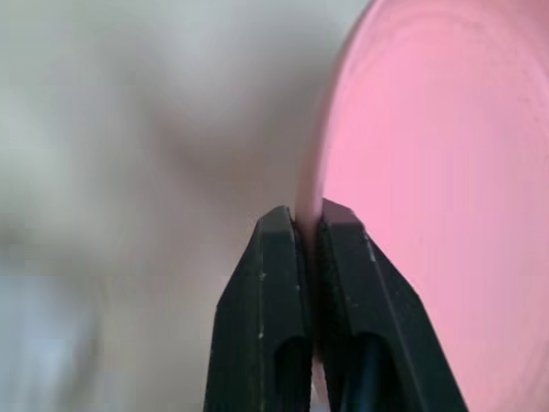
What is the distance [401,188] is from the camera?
0.137m

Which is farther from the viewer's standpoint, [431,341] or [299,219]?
[299,219]

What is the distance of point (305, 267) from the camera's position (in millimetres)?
73

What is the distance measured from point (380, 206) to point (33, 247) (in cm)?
12.5

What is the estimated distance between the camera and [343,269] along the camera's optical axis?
0.224 feet

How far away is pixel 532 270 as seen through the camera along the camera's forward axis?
0.191 meters

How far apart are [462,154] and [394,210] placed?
0.052m

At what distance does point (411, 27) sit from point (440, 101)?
0.106 ft

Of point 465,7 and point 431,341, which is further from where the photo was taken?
point 465,7

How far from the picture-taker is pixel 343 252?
0.071 m

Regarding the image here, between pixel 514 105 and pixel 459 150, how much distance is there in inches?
1.82

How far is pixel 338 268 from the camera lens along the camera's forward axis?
0.225 feet

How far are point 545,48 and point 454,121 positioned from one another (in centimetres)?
6.4

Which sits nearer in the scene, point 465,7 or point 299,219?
point 299,219

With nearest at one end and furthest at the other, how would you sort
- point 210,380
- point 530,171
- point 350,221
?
1. point 210,380
2. point 350,221
3. point 530,171

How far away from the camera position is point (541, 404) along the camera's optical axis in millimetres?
171

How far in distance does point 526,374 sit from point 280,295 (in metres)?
0.163

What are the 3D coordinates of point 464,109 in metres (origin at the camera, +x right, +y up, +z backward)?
(0.078, 0.040, -0.163)

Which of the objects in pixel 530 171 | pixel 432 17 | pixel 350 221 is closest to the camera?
pixel 350 221

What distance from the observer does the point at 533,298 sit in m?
0.187

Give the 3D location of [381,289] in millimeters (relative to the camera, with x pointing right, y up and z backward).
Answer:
(18, -14, -66)

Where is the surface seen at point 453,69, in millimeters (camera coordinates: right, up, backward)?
(72, 55, -158)

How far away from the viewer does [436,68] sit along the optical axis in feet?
0.498
